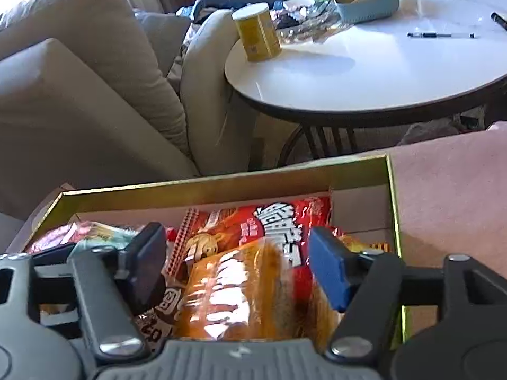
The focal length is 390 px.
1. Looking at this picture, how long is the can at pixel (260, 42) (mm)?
In the real world, the longest dimension of the can at pixel (260, 42) is about 127 mm.
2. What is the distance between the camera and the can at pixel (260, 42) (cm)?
Measured from the camera, the can at pixel (260, 42) is 85.4 cm away.
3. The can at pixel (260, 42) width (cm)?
Width-wise, the can at pixel (260, 42) comes in at 7.8 cm.
